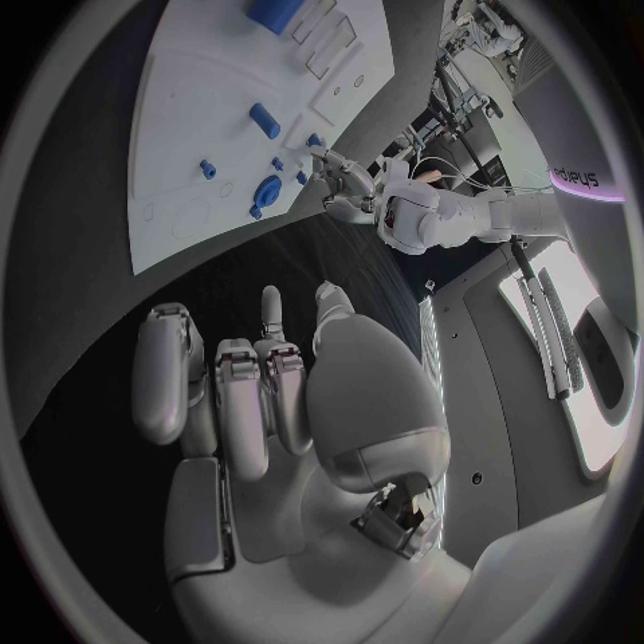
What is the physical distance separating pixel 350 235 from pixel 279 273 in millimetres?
1204

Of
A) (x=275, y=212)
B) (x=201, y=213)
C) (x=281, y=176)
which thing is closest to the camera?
(x=201, y=213)

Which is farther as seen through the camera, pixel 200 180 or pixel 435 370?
pixel 435 370

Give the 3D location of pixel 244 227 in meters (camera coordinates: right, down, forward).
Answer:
(-0.160, -0.167, 0.360)

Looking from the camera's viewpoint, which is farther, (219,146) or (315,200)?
(315,200)

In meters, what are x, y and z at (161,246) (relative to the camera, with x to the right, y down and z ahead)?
(-0.214, -0.083, 0.185)

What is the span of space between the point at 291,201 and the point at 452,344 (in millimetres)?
2157

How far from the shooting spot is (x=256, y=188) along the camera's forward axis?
0.911ft

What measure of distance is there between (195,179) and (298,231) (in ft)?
3.12

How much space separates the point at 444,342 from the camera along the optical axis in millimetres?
1871

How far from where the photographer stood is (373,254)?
2110mm

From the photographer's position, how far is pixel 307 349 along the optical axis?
0.74m

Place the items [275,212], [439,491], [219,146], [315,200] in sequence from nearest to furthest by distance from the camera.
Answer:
1. [219,146]
2. [275,212]
3. [315,200]
4. [439,491]

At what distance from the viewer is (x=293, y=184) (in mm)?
363

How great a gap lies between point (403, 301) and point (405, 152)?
4.966ft

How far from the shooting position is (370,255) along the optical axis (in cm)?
200.8

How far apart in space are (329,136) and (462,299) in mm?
2692

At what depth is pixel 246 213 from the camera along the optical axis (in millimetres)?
314

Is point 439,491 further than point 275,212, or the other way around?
point 439,491

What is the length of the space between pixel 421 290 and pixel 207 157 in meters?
3.36

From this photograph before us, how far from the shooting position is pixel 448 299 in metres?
2.33

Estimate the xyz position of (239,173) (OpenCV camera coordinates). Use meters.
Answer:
(-0.112, -0.169, 0.212)

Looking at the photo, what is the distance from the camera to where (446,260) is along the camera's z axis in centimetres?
251.7
